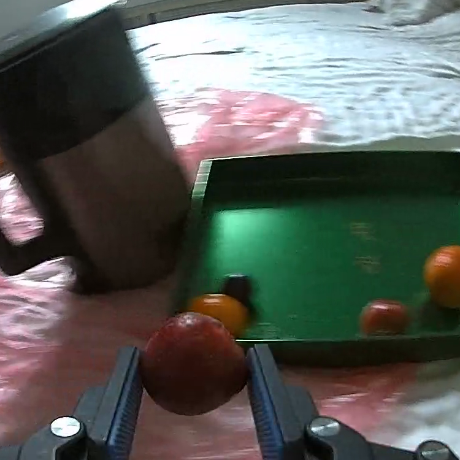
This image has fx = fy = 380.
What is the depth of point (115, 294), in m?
0.324
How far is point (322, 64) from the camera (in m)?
0.613
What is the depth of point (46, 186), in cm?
25.7
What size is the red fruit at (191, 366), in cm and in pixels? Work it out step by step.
Physical span ≈ 3.0 cm
Opposite edges: (160, 328), (222, 404)
Span in the image = √((222 − 160)² + (404 − 328)²) = 98 px
